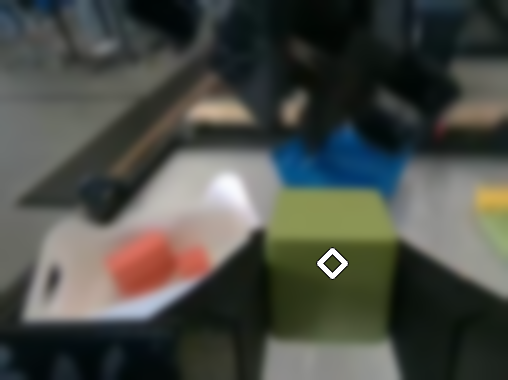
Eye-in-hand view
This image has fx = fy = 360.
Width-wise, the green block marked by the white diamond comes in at 3cm.
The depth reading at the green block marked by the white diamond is 8cm.
